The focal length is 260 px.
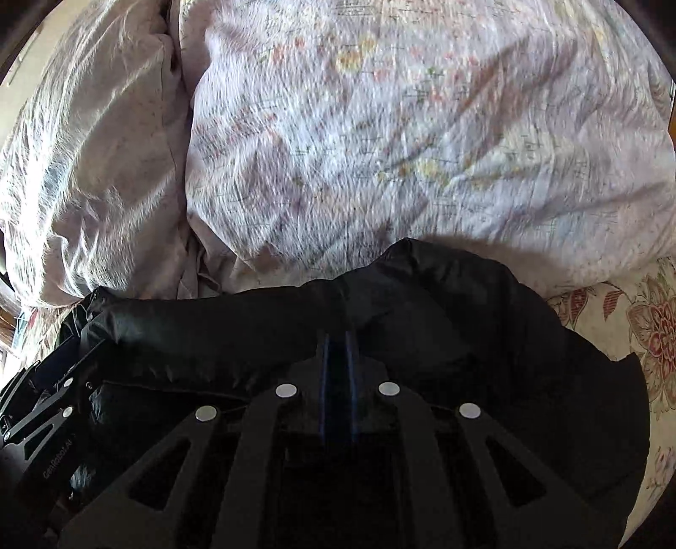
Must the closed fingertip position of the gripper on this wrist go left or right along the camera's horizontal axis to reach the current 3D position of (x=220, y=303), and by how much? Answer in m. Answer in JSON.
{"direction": "left", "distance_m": 0.066}

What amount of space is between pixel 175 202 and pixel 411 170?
0.166m

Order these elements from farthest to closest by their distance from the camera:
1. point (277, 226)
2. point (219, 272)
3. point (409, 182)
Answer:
point (219, 272) > point (277, 226) > point (409, 182)

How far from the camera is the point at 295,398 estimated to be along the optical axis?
0.071m

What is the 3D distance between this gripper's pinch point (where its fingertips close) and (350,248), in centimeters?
7.1

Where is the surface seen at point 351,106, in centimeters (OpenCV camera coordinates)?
(0.7, -8.5, 11.1)

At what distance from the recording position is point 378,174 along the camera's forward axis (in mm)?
138

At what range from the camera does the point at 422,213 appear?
0.149 meters

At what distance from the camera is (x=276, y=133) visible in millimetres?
132

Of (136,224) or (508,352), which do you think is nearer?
(508,352)

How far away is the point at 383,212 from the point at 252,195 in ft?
0.279

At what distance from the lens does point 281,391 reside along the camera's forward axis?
0.243 feet

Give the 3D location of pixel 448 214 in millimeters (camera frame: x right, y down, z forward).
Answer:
(68, -38, 146)

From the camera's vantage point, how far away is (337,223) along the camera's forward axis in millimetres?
162

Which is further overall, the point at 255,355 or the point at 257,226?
the point at 257,226

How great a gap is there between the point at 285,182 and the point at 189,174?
3.21 inches

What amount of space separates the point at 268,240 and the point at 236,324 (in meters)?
0.068

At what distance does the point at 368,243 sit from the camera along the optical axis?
16.9 centimetres

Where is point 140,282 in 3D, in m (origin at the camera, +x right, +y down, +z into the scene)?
(-0.153, 0.005, 0.162)

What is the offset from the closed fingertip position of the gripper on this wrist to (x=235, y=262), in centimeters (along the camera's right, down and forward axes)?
(-8.4, -4.8, 7.4)

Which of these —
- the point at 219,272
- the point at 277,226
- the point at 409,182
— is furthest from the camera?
the point at 219,272

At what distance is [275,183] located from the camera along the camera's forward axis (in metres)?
0.154

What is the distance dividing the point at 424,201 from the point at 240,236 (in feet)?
0.413

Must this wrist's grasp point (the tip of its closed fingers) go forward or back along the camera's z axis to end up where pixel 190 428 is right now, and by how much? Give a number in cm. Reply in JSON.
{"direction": "back", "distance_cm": 7.5}

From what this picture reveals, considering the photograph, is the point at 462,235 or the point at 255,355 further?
the point at 462,235

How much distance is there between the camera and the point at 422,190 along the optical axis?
0.458 ft
